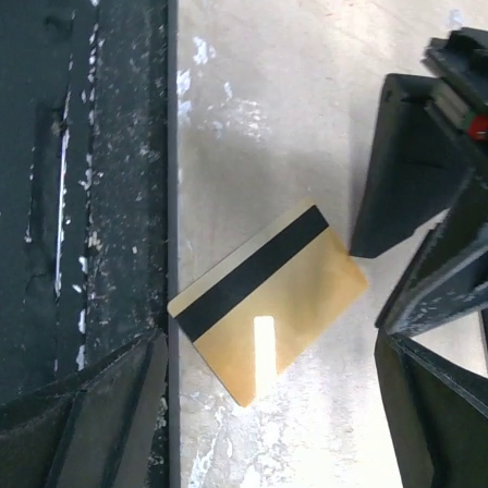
[request] Give your best guess for how wide the gold card is.
[reply] Around 0.053 m.
